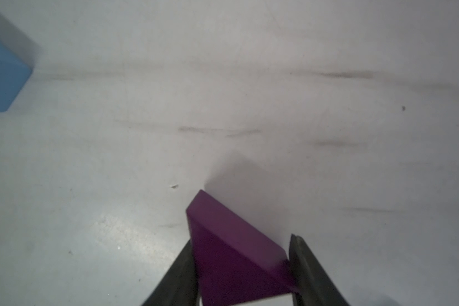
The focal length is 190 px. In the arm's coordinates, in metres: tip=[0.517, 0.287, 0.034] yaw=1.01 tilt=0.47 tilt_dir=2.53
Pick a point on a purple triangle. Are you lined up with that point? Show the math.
Purple triangle: at (231, 252)
Going straight down, the gripper lands at: (249, 248)
Gap right in the picture ≈ -0.008 m
Gap up in the picture ≈ 0.009 m (as if seen from straight overhead; perspective puts the point's pixel below the landing spot)
Picture right, in the arm's axes = (cos(yaw), sin(yaw)) = (cos(1.01), sin(1.01)) = (0.532, 0.847)
Picture up, in the arm's axes = (-sin(yaw), cos(yaw)) = (-0.847, 0.532)
Move = gap right * picture right + gap up * picture up = -0.008 * (0.532, 0.847) + 0.009 * (-0.847, 0.532) = (-0.012, -0.002) m
Goal = tip + move = (0.517, 0.287) + (-0.012, -0.002) = (0.505, 0.285) m
Length of the move = sqrt((-0.012)^2 + (-0.002)^2) = 0.012 m
Lined up (within 0.02 m)? 0.012 < 0.02, so yes
